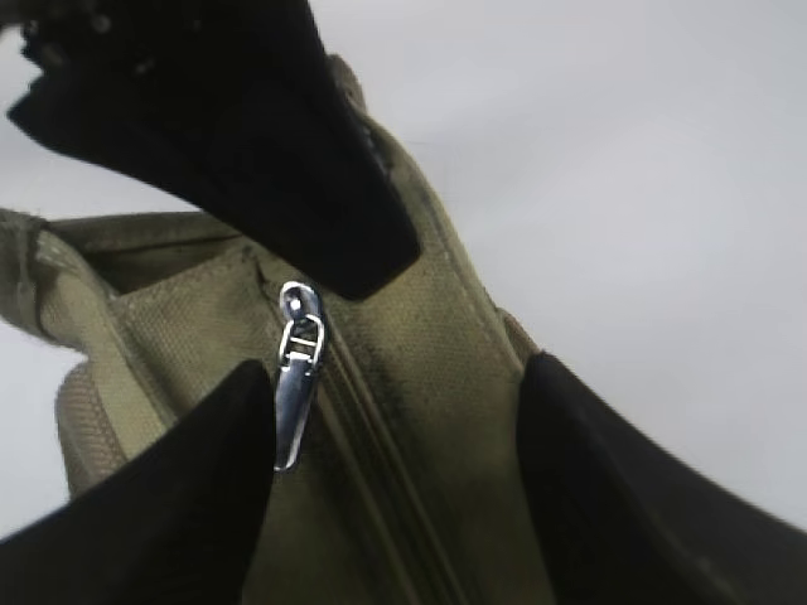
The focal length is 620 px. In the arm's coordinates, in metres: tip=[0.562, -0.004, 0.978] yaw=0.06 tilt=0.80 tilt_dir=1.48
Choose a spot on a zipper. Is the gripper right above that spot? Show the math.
Zipper: at (371, 443)
Spot straight below the gripper: (383, 424)
Gap right in the image ≈ -0.003 m
Gap up in the image ≈ -0.004 m
Image right, in the arm's axes = (cos(yaw), sin(yaw)) = (cos(0.06), sin(0.06)) = (0.998, 0.060)
Image up, in the arm's axes = (-sin(yaw), cos(yaw)) = (-0.060, 0.998)
Move = gap right * image right + gap up * image up = -0.003 * (0.998, 0.060) + (-0.004) * (-0.060, 0.998) = (-0.003, -0.004) m
Goal = tip + move = (0.562, -0.004) + (-0.003, -0.004) = (0.559, -0.008) m
Length of the move = sqrt((-0.003)^2 + (-0.004)^2) = 0.005 m
Lined up (within 0.02 m)? 0.005 < 0.02, so yes
